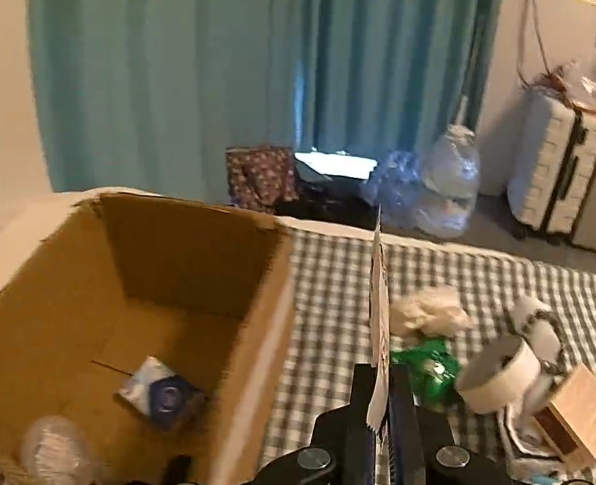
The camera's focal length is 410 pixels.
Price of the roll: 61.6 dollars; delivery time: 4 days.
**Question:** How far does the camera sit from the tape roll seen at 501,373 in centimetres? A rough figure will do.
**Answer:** 29 cm

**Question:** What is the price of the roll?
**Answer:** The roll's price is 61.6 dollars.

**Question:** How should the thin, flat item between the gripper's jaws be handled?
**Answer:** Hold it with light, steady pressure so that it doesn't bend or slip out.

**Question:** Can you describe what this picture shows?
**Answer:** A gripper holds a thin, flat item above a table with an open container on the left and assorted small objects on the right, with curtains and a suitcase in the background.

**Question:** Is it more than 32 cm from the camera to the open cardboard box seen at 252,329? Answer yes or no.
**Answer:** No

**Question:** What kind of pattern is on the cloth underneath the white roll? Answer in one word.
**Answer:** Checked

